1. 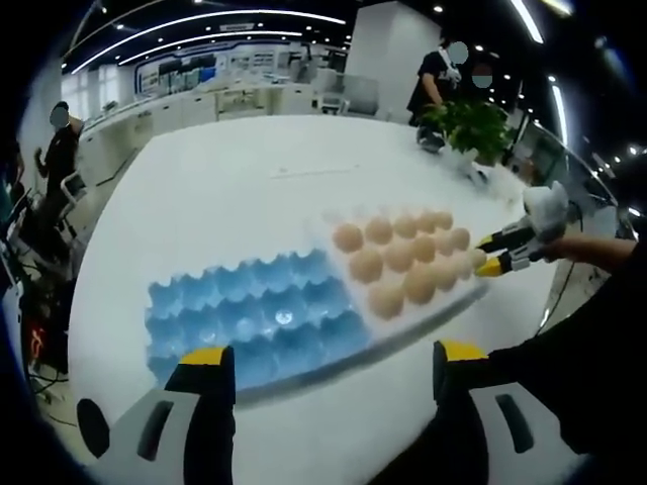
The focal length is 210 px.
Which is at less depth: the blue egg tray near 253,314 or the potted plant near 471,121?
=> the blue egg tray
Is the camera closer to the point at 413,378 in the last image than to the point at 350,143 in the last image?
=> yep
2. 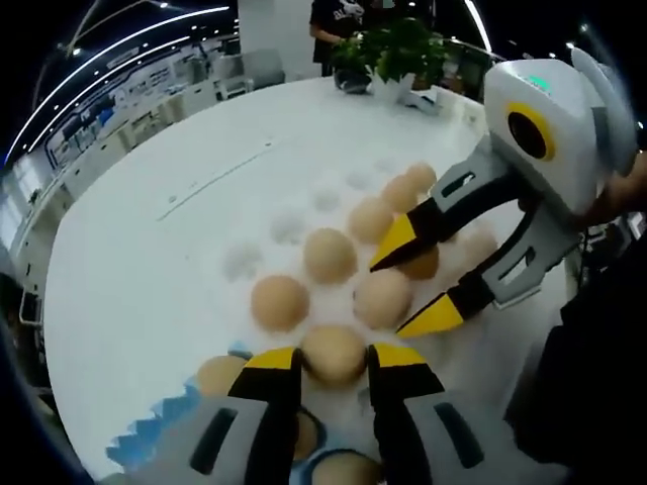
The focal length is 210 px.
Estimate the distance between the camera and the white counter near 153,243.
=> 223 mm
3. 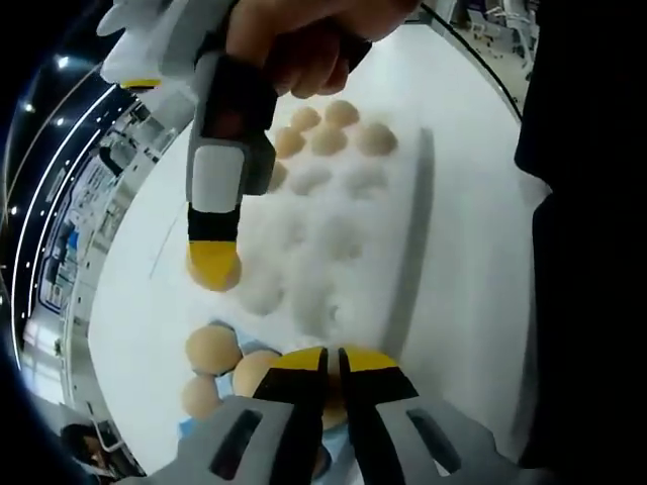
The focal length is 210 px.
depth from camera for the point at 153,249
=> 324 mm
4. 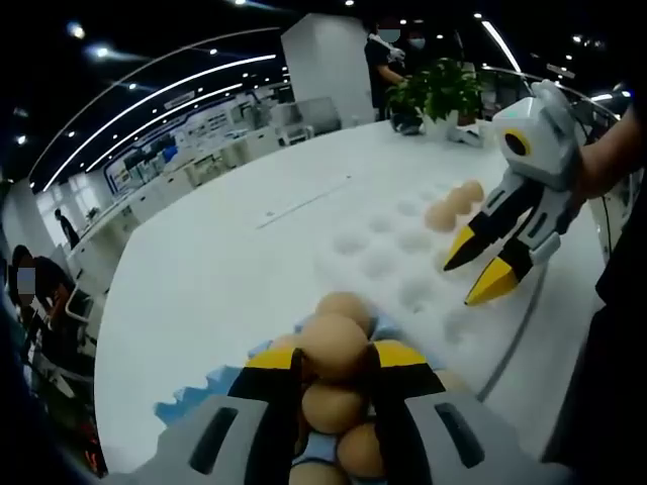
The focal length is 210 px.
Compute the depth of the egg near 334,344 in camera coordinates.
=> 107 mm
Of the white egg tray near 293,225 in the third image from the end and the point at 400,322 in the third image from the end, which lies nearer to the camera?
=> the point at 400,322 in the third image from the end
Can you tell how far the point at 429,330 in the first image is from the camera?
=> 254 mm
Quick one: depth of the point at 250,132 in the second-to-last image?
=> 74 mm
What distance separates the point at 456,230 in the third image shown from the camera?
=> 159 mm
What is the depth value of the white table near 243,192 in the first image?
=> 399 mm
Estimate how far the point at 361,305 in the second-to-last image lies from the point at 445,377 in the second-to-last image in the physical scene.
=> 84 mm
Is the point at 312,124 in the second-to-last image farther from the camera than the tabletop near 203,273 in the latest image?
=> nope
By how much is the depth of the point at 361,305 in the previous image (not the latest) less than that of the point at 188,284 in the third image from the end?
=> 60 mm
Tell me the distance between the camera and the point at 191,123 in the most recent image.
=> 3358 mm
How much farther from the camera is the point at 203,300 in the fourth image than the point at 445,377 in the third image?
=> 146 mm
